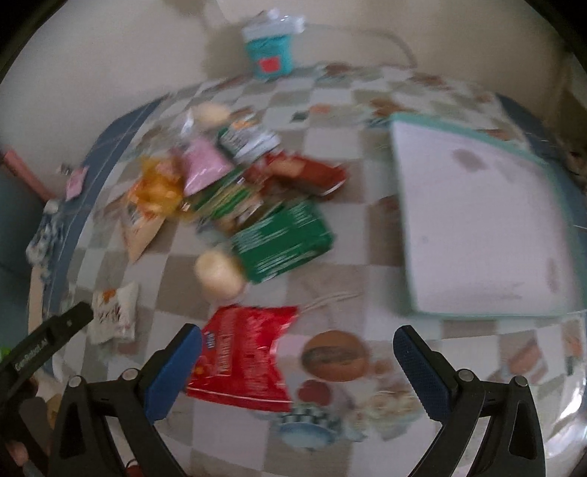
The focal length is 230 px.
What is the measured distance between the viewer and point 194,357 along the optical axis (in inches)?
3.39

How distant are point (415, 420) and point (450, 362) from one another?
0.055 metres

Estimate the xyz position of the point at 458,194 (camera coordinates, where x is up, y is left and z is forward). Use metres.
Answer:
(0.052, -0.177, 0.200)

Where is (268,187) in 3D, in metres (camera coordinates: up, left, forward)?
(0.049, 0.024, 0.218)

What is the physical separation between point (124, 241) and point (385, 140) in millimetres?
358

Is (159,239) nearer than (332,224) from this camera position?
No

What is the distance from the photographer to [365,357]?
0.151 m

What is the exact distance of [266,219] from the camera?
191 millimetres

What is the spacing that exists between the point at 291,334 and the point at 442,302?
12.9 cm

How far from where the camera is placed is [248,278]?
0.604 feet

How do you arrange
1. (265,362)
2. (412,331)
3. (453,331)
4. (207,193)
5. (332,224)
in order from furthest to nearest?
1. (207,193)
2. (332,224)
3. (453,331)
4. (265,362)
5. (412,331)

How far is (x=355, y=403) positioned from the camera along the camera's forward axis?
0.438ft

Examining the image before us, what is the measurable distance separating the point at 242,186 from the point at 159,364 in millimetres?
184

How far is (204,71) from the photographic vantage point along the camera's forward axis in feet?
1.355

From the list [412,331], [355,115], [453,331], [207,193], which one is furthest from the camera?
[355,115]

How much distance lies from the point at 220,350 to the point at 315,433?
0.319 ft

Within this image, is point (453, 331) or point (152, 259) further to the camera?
point (152, 259)

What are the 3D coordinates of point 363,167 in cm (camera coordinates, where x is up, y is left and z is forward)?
(7.9, -7.6, 23.4)

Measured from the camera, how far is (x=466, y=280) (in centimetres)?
16.0

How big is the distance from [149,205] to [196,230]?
6.3 centimetres

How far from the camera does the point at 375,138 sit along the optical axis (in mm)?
255

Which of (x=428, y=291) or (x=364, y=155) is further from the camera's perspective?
(x=364, y=155)

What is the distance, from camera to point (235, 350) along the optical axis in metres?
0.130
